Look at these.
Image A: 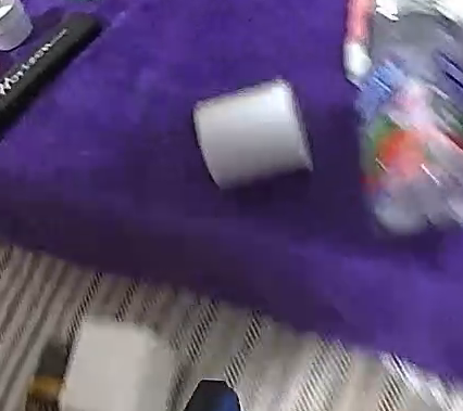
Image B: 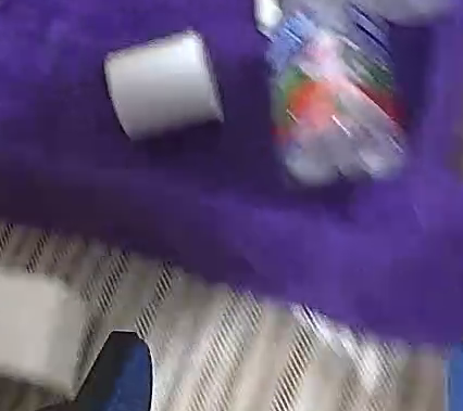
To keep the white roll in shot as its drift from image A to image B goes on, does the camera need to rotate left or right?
left
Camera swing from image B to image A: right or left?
left
